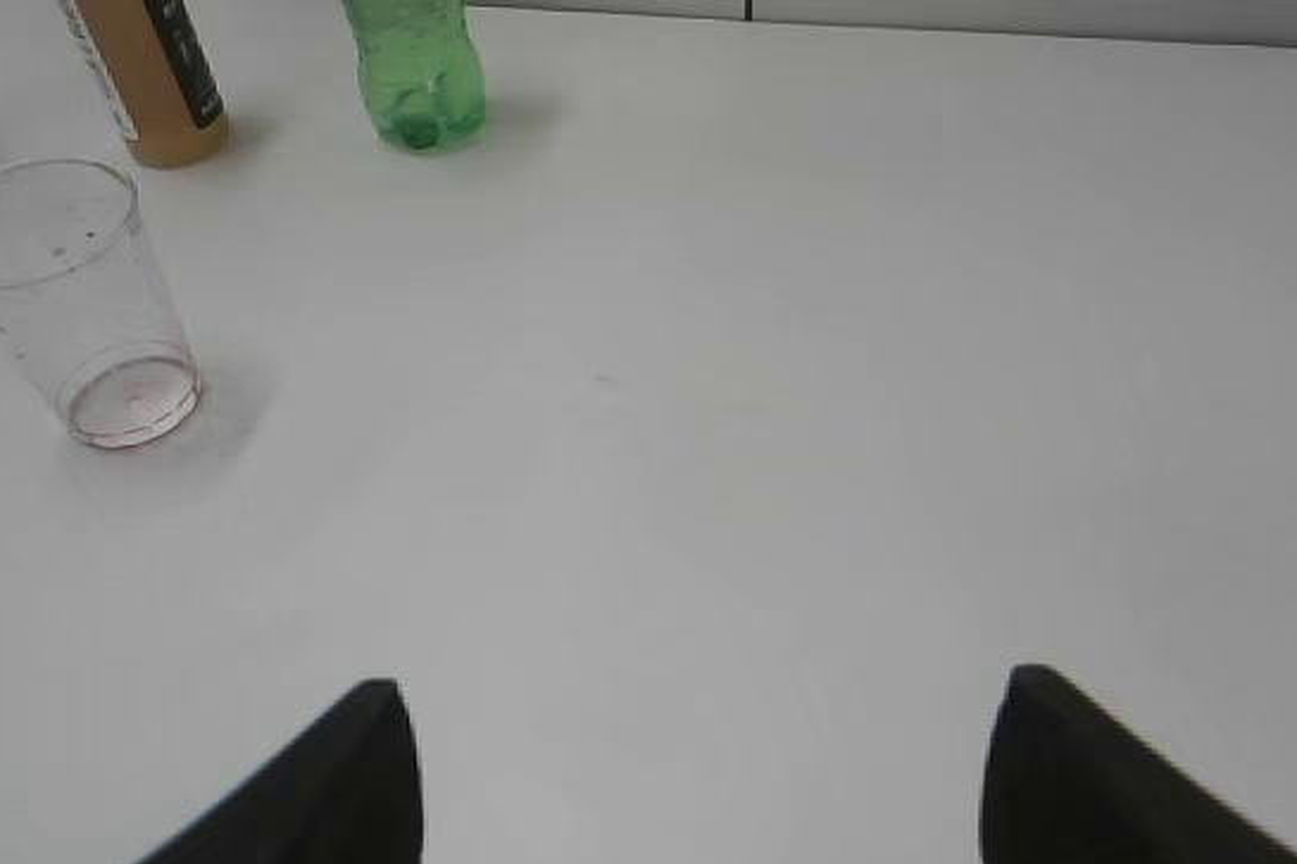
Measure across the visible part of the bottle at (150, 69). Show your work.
Physical size ≈ 4.7 cm
Opposite edges: (106, 91), (198, 46)
Apparent size = sqrt((198 - 106)^2 + (91 - 46)^2) = 102 px
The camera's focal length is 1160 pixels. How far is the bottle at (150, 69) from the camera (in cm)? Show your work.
Distance from the camera = focal length * physical size / apparent size = 1160 * 4.7 / 102 = 53.5 cm
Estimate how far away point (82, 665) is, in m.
0.392
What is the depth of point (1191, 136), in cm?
57.0
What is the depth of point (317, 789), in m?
0.093
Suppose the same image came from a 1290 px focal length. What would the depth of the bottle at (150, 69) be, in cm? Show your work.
Distance from the camera = focal length * physical size / apparent size = 1290 * 4.7 / 102 = 59.4 cm
